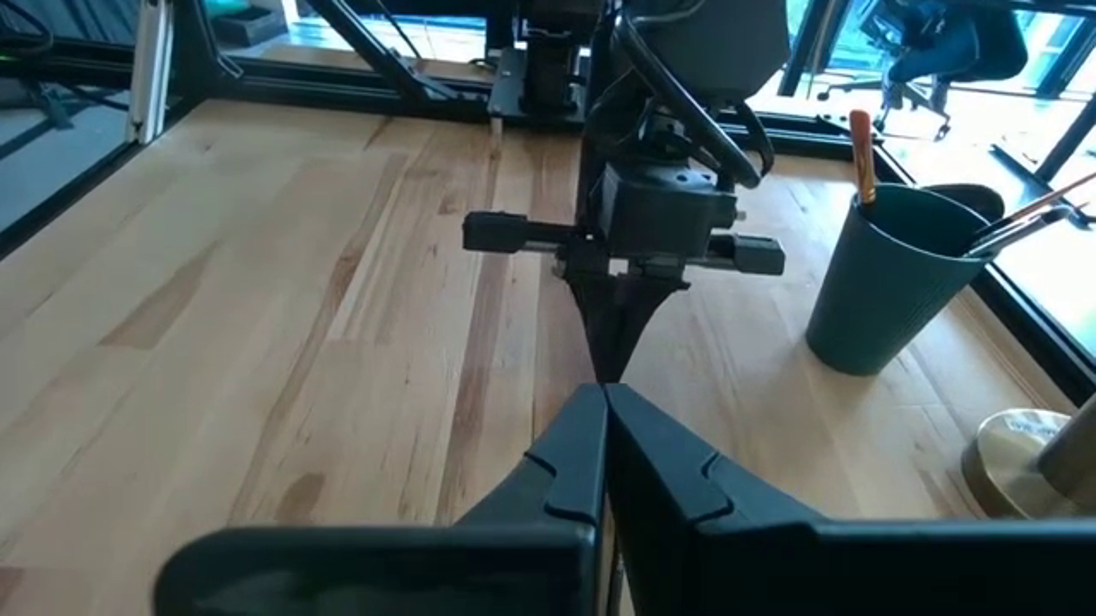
Measured end to end, the dark cup @ column 899, row 272 is approximately 0.120 m.
The dark cup @ column 899, row 272 appears at a camera distance of 0.306 m.
